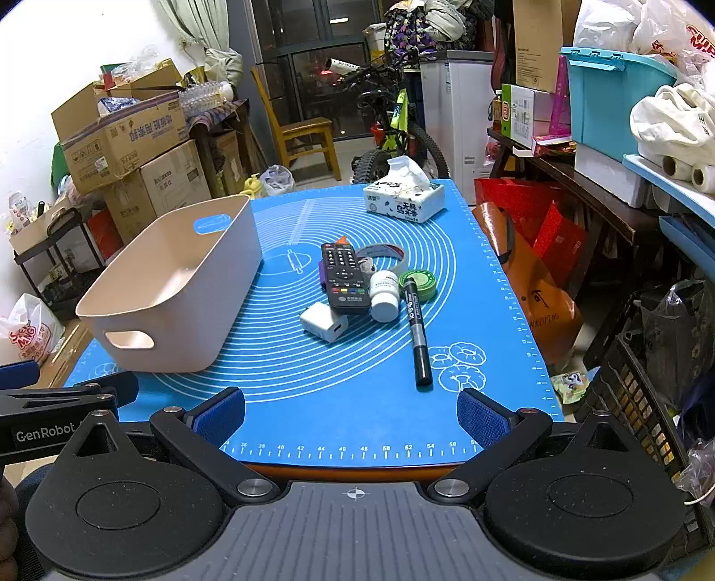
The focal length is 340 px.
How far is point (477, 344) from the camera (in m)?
0.36
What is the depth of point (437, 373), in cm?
33.6
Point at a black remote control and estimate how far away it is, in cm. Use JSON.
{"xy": [346, 287], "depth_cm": 40.1}
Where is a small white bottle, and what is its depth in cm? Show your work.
Location: (383, 283)
Edge pixels: (370, 297), (399, 295)
Size in pixels = sqrt((399 - 370)**2 + (297 - 295)**2) = 29 px
True size ~ 3.5 cm
Distance = focal length * true size / size in pixels = 340 * 3.5 / 29 = 41.0 cm
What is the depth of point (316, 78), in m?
2.64
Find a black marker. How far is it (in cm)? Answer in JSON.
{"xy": [423, 372], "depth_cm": 32.2}
